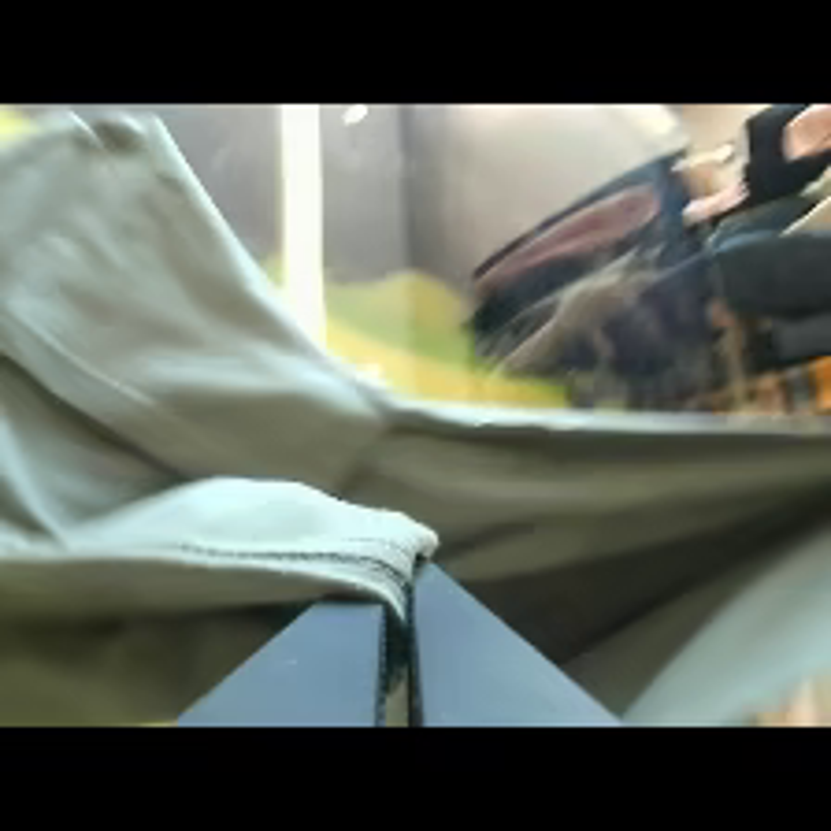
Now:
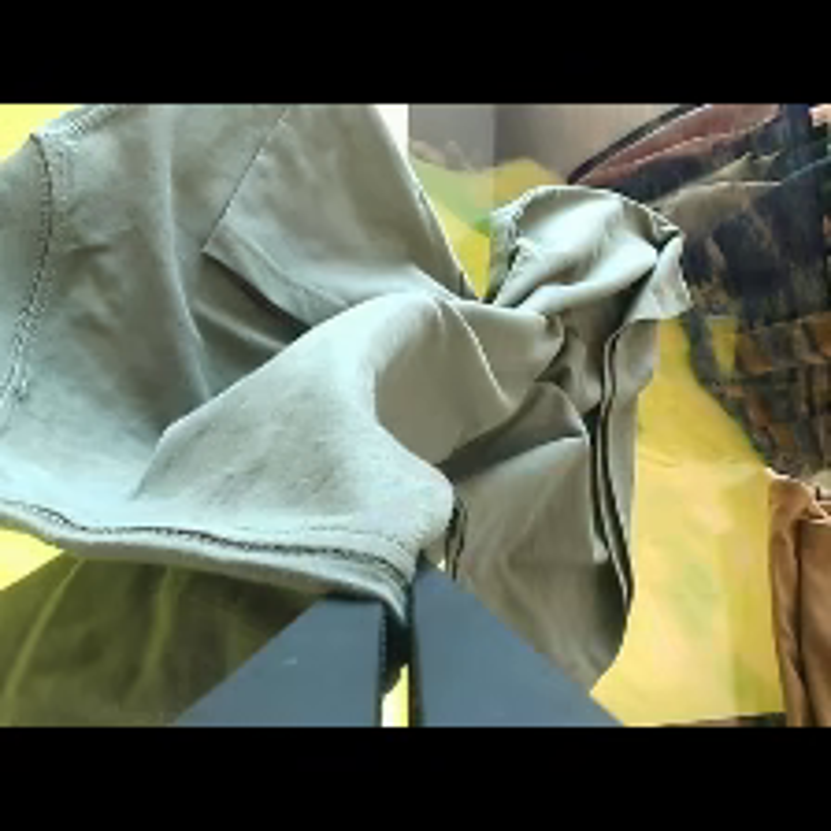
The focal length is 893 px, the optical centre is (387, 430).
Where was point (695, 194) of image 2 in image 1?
[590, 287]
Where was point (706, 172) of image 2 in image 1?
[599, 266]
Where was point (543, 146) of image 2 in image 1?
[440, 251]
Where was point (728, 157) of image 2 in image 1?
[619, 251]
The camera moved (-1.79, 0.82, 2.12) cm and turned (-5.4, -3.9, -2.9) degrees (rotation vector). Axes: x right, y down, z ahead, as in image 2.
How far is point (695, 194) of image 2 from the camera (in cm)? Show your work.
Same point in image 1: (590, 287)
Lens distortion: small
Corrected for the turn = (590, 287) rotated by (5.4, 3.9, 2.9) degrees = (669, 208)
Parallax in x = 669 − 695 = -26 px
Pixels from centre = 669 − 387 = 282 px
Depth = (focal length × move right − pixels from centre × move ahead) ÷ parallax = (893 × (-1.79) − 282 × 2.12) ÷ (-26) = (-1598.47 − 597.84) ÷ (-26) = -2196.31 ÷ (-26) = 84.5 cm
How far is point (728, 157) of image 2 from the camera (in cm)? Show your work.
Same point in image 1: (619, 251)
Lens distortion: small
Corrected for the turn = (619, 251) rotated by (5.4, 3.9, 2.9) degrees = (703, 171)
Parallax in x = 703 − 728 = -25 px
Pixels from centre = 703 − 387 = 316 px
Depth = (focal length × move right − pixels from centre × move ahead) ÷ parallax = (893 × (-1.79) − 316 × 2.12) ÷ (-25) = (-1598.47 − 669.92) ÷ (-25) = -2268.39 ÷ (-25) = 90.7 cm
